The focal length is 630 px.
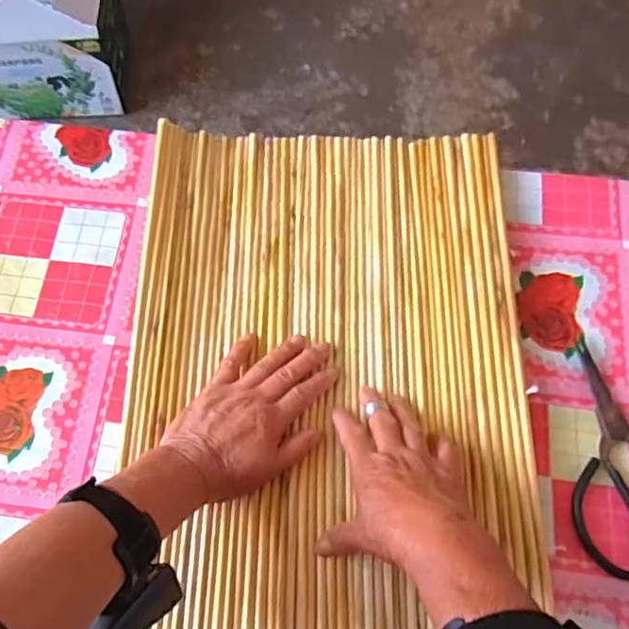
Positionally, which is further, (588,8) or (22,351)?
(588,8)

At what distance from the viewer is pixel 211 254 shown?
1.875 ft

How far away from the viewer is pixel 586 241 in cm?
60.6

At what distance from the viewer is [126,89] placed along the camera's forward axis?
1.091m

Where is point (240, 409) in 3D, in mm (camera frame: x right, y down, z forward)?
(-59, 75, 474)

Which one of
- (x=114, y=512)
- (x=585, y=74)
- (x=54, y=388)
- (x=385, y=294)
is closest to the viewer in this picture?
(x=114, y=512)

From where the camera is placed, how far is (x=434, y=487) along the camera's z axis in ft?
1.344

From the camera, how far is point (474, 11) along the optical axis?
120.4cm

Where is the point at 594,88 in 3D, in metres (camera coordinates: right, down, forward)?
(0.454, -0.367, 1.145)

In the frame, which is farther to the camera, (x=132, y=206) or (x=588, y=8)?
(x=588, y=8)

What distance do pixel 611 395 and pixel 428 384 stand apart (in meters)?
0.146

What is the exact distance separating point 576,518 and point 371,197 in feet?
1.065

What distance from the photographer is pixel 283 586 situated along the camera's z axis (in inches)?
17.61

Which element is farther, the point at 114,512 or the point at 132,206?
the point at 132,206

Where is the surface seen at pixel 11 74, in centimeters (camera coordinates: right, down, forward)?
(-48.3, -37.5, 98.0)

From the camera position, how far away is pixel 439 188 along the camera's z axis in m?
0.617

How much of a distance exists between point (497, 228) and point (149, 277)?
0.311 meters

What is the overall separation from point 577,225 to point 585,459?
222mm

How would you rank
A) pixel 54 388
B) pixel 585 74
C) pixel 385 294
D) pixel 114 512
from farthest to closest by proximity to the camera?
pixel 585 74
pixel 385 294
pixel 54 388
pixel 114 512

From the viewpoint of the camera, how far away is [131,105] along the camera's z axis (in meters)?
1.074

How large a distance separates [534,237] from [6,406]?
493mm

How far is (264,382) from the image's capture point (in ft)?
1.628

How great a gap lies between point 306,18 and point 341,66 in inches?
4.97
